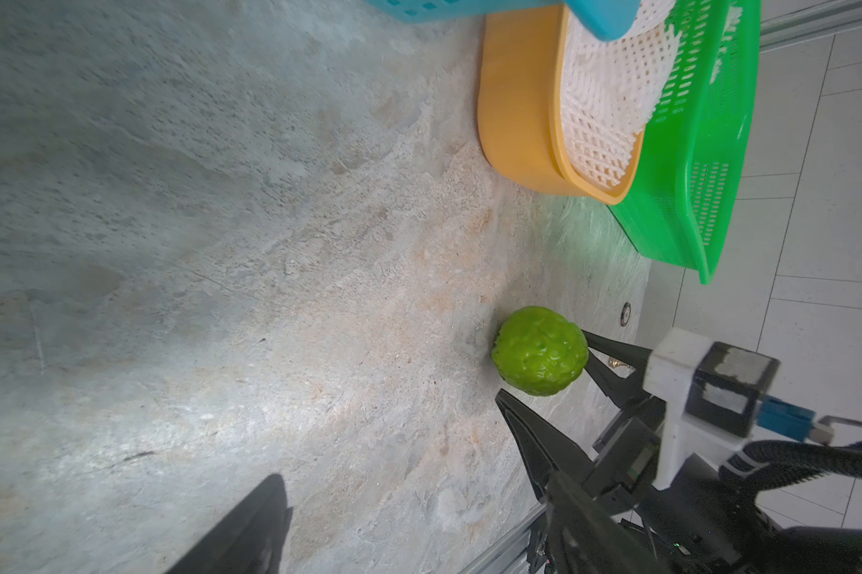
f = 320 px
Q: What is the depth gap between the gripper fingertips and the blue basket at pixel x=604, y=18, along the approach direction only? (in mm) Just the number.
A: 83
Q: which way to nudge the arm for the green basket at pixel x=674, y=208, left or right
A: right
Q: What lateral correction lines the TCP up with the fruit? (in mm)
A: right: 93
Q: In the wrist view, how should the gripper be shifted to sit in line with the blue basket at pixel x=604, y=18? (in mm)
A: right: 66, then up: 120
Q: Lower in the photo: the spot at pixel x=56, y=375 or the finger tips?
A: the finger tips
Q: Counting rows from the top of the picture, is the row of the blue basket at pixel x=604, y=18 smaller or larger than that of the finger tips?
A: smaller
